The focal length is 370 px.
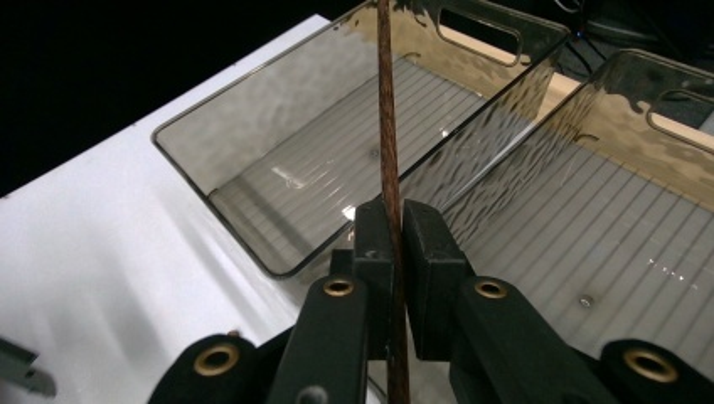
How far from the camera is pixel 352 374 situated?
49 mm

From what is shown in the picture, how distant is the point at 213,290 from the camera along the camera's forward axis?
25.8 cm

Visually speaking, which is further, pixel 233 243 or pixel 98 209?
pixel 98 209

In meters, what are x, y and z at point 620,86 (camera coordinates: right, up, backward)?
(0.181, 0.079, -0.250)

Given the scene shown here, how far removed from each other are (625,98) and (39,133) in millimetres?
569

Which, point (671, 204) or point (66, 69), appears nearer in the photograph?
point (671, 204)

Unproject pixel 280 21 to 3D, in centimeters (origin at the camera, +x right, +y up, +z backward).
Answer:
(-10.7, 25.5, -51.3)

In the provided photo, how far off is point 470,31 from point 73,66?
42.9 centimetres

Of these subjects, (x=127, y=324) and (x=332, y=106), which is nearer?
(x=127, y=324)

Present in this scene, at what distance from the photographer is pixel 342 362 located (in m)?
0.051

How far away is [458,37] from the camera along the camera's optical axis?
0.336m

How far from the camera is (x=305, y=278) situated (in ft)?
0.596

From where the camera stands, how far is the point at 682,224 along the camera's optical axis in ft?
0.783

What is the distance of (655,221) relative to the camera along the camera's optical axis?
24.2cm

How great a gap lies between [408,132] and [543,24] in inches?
4.92

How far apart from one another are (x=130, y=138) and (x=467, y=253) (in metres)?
0.335

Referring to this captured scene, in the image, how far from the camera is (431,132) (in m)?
0.312
